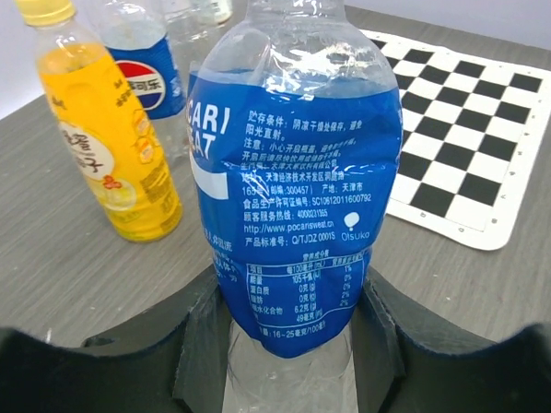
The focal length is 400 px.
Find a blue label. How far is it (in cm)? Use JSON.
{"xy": [295, 156], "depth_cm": 9.3}
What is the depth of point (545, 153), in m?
0.442
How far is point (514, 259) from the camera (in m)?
0.357
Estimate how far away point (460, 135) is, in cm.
46.6
